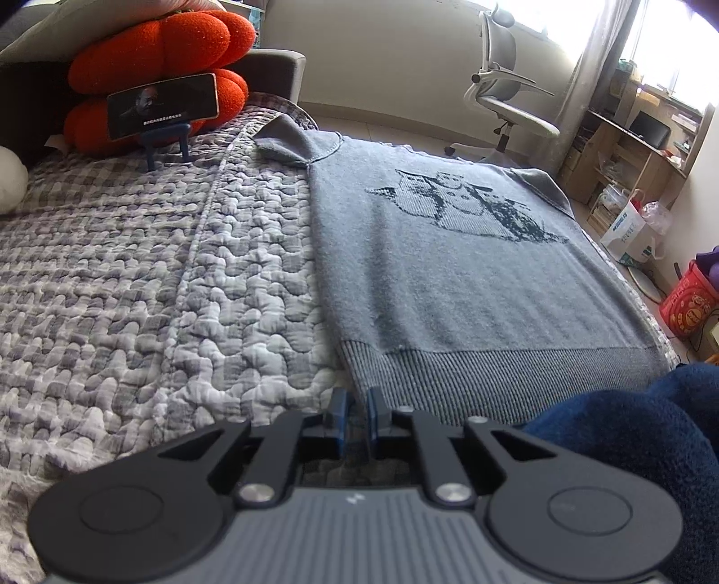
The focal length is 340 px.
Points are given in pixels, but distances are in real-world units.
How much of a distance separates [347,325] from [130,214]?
281mm

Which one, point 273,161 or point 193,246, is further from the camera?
point 273,161

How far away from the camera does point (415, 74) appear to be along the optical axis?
176.3 centimetres

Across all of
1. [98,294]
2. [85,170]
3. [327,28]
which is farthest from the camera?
[327,28]

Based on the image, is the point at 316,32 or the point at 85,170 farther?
the point at 316,32

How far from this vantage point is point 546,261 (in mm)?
349

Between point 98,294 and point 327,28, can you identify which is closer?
point 98,294

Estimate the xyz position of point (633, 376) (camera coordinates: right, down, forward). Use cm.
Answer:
(28.1, 6.0, 24.8)

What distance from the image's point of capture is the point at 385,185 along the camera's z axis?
0.392 meters

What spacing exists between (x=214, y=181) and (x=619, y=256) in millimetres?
2020

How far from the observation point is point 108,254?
0.837 feet

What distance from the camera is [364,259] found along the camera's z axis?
0.917ft

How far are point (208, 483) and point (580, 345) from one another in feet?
1.037

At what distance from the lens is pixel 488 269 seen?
1.012 ft

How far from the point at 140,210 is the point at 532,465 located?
401 millimetres

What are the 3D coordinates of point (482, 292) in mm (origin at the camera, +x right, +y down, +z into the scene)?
(114, -22, 282)

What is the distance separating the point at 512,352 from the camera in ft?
0.780

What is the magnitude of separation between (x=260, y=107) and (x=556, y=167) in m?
2.238

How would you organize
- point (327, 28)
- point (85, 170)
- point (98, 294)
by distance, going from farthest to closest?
point (327, 28) → point (85, 170) → point (98, 294)

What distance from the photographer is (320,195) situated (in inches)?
13.06

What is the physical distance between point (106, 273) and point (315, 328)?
0.202 metres

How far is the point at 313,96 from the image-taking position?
1866 millimetres

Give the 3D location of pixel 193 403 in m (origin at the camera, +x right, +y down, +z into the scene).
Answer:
(-0.092, 0.050, 0.172)
